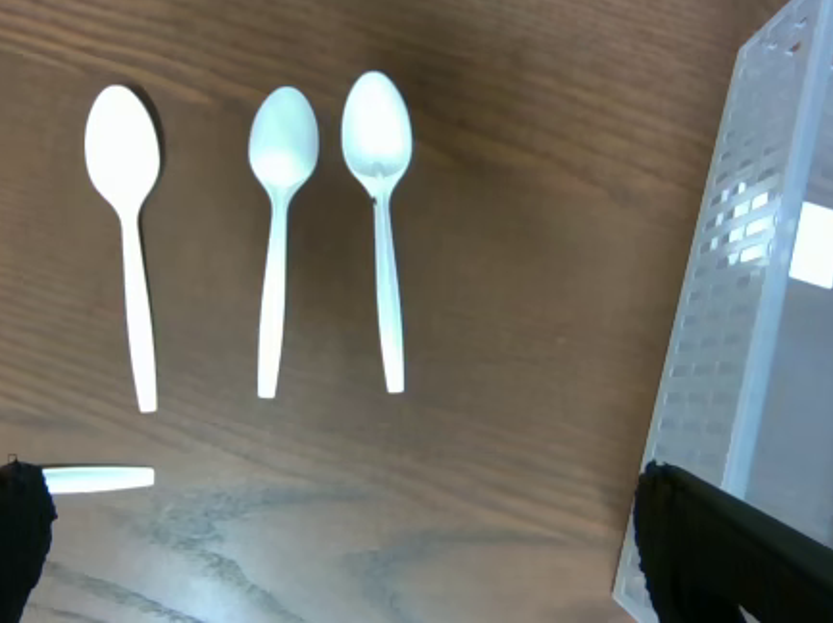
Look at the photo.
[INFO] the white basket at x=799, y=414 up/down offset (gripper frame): 13.6 cm down.
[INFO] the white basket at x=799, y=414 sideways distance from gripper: 24.5 cm to the right.
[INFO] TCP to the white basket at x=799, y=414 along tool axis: 19.1 cm.
